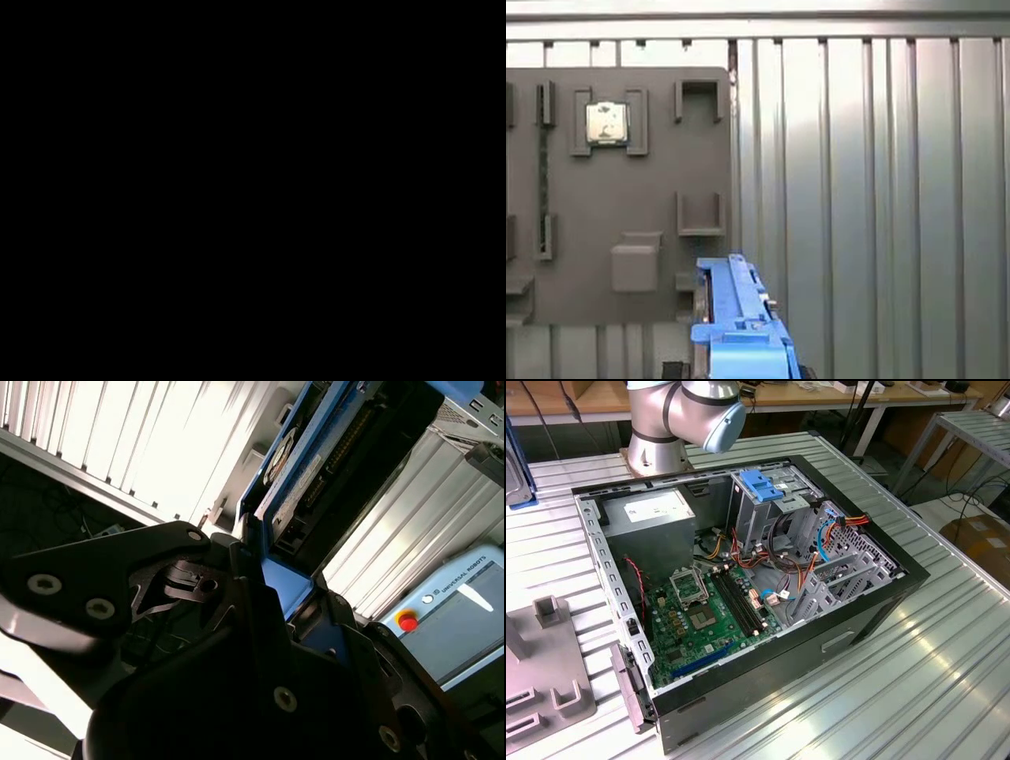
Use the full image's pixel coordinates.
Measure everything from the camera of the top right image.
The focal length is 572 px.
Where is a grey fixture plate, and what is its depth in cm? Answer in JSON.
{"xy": [609, 195], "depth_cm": 48.4}
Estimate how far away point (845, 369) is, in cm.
50.4
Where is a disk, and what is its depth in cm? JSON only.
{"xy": [741, 368], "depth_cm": 12.1}
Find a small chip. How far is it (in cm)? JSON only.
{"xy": [604, 119], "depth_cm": 47.4}
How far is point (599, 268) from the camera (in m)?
0.486
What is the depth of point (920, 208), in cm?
51.0
